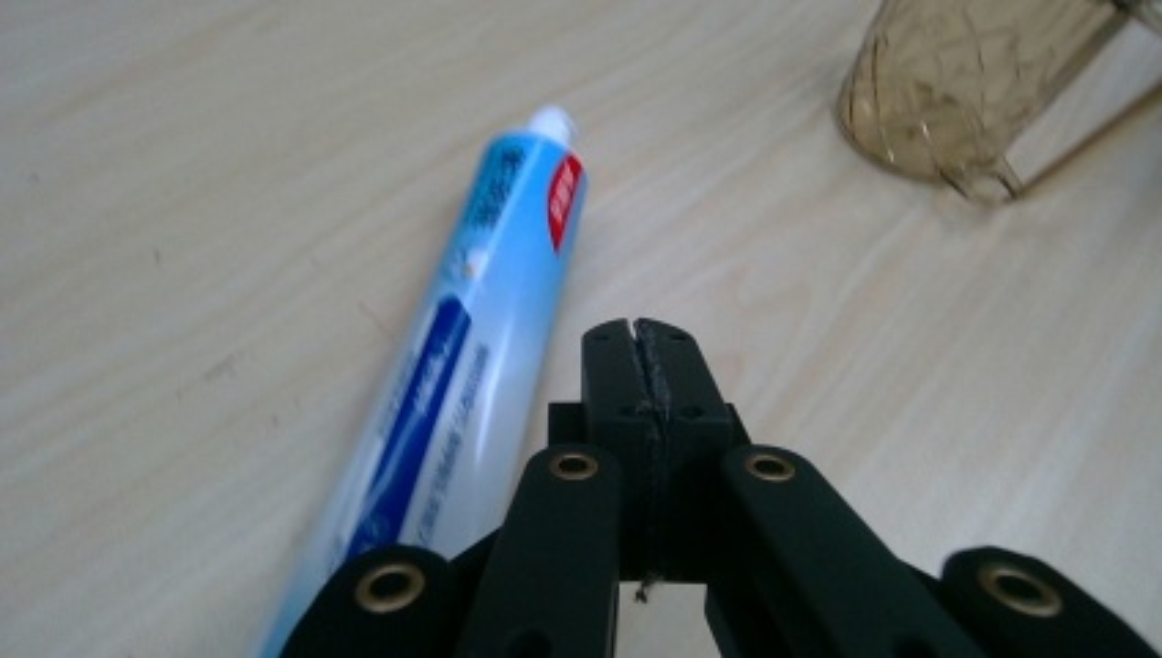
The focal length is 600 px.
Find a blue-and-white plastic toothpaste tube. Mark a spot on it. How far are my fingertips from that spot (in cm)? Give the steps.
Where the fingertips would meet: at (631, 368), depth ≈ 11.4 cm
Blue-and-white plastic toothpaste tube: at (420, 494), depth ≈ 14.2 cm
Ahead = object depth - fingertip depth = 14.2 - 11.4 = 2.8 cm
Right of the fingertips ≈ -4.8 cm
Down from the fingertips ≈ 3.2 cm
Total distance = sqrt(ahead^2 + right^2 + down^2) = sqrt(2.8^2 + (-4.8)^2 + 3.2^2) = 6.4 cm
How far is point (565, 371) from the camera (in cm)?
19.1
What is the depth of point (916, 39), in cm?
22.0
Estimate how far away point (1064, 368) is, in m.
0.21
